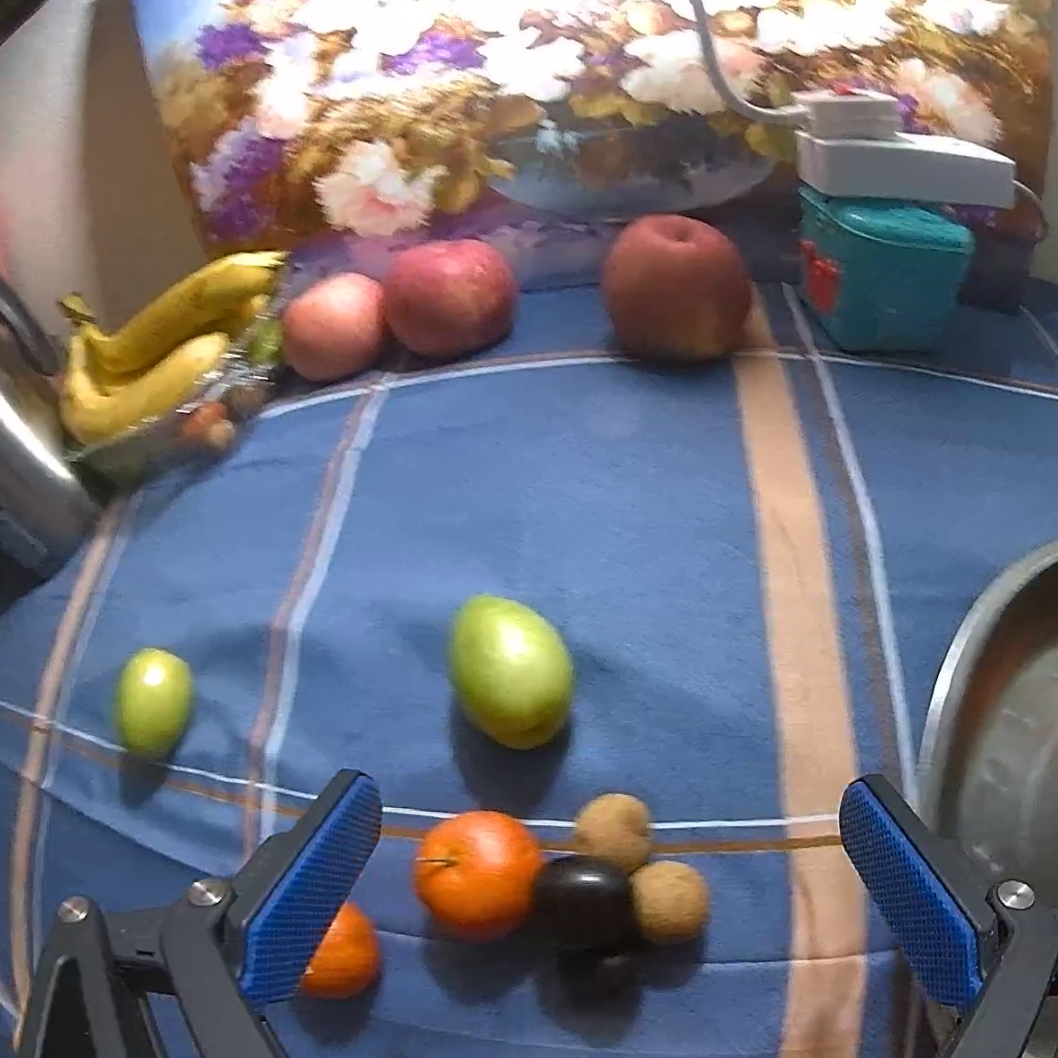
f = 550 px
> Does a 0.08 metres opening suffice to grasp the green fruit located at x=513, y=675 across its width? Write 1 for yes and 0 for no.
1
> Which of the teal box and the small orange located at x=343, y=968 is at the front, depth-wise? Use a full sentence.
For the teal box versus the small orange located at x=343, y=968, closer to the camera is the small orange.
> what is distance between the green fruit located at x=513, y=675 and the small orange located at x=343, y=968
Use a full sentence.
Measured in 3D, the distance from the green fruit located at x=513, y=675 to the small orange located at x=343, y=968 is 0.11 metres.
